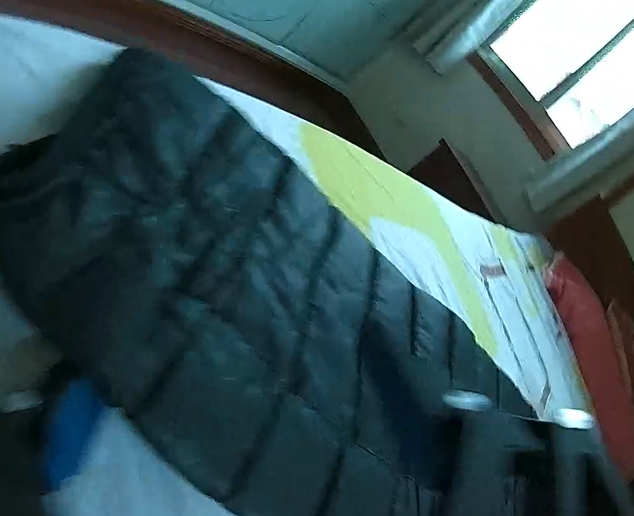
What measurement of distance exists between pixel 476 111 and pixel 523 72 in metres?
0.35

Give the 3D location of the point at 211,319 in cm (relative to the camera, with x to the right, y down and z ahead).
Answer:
(-3.1, 1.8, 11.3)

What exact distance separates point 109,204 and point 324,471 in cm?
10.8

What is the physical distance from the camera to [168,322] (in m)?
0.10

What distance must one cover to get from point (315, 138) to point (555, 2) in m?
2.10

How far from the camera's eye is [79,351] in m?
0.08

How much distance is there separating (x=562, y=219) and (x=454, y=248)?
138.5cm

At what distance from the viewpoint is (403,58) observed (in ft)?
6.18

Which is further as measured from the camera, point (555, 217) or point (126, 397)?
point (555, 217)

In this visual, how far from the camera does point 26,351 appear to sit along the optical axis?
0.07m

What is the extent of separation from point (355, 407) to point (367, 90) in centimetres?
212.3

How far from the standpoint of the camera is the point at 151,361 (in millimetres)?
92

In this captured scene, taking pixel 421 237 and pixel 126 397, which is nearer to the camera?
pixel 126 397

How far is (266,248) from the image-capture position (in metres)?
0.14

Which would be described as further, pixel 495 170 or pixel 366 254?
pixel 495 170

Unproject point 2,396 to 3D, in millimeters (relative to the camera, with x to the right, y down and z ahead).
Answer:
(-68, 33, 65)

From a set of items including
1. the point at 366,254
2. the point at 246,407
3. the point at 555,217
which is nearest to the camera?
the point at 246,407

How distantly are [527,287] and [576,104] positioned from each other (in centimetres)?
135.4

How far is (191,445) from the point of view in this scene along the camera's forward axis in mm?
90

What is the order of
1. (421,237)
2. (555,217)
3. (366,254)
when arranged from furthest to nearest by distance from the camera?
(555,217) > (421,237) > (366,254)

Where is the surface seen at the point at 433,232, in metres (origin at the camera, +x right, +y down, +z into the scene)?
(0.105, -0.021, 0.349)

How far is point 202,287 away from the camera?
0.12m

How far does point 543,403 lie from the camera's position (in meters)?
0.43
